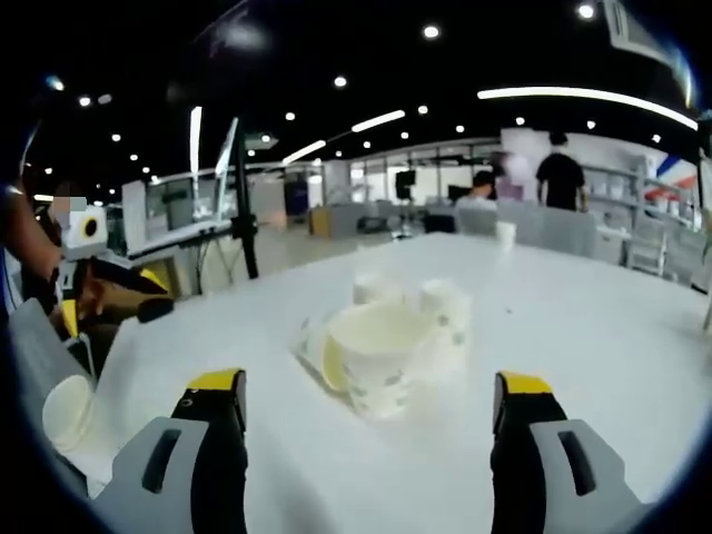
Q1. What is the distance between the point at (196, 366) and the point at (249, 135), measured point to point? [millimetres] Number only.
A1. 5465

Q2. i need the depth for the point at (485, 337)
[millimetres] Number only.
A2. 268

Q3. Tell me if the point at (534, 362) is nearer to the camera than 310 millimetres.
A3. yes

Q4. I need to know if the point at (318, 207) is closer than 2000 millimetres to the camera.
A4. no

